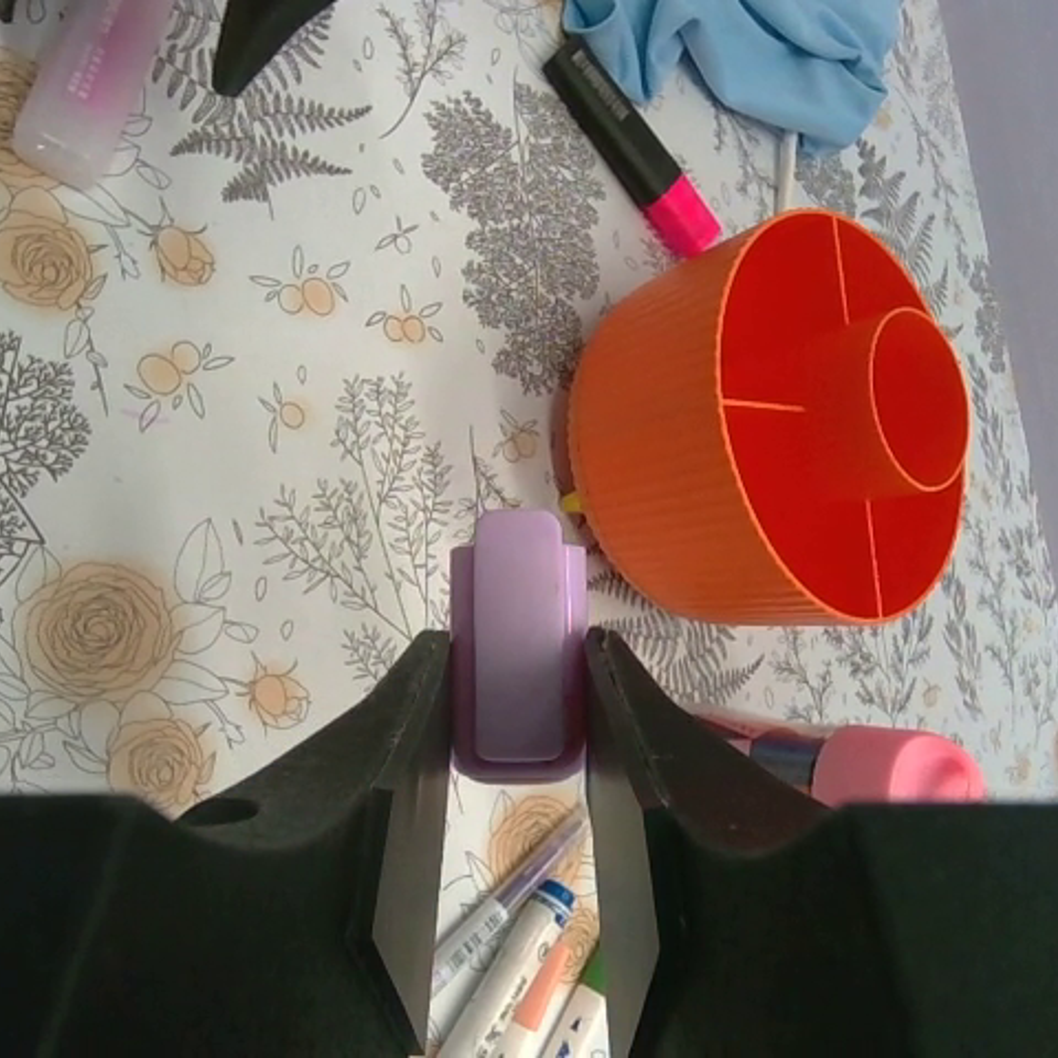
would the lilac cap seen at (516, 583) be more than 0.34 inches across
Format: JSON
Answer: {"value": true}
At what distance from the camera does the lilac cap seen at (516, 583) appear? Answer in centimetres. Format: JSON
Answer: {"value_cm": 14.1}
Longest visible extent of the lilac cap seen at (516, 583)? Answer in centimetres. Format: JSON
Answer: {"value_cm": 4.4}
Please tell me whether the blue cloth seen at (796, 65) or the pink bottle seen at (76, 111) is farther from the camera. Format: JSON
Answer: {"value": "blue cloth"}
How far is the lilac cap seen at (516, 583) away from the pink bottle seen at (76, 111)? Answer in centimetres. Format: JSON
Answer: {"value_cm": 20.1}
